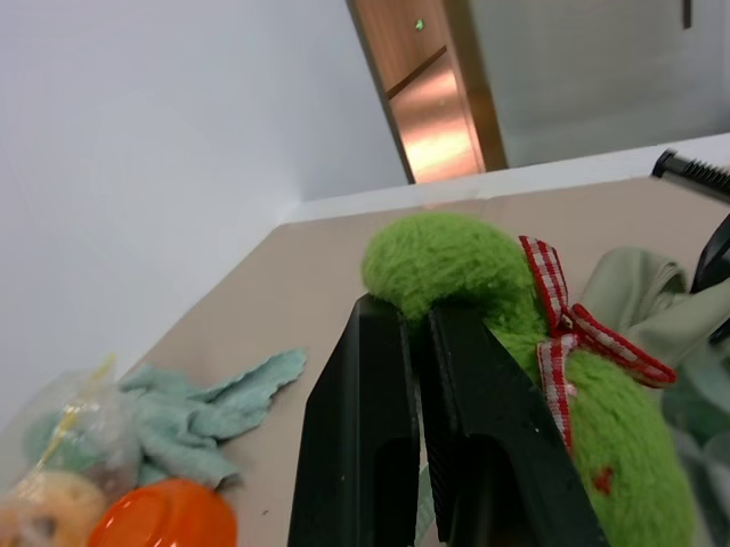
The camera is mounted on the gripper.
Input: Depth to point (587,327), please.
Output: 3.6 inches
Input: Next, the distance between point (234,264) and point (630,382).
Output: 27.9 inches
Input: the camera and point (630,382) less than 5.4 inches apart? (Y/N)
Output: Y
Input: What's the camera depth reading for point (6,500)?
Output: 12.2 inches
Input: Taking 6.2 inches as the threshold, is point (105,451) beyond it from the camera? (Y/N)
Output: Y
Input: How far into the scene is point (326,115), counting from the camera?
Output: 38.1 inches
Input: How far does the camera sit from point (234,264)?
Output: 29.0 inches
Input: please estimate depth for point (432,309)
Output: 3.3 inches
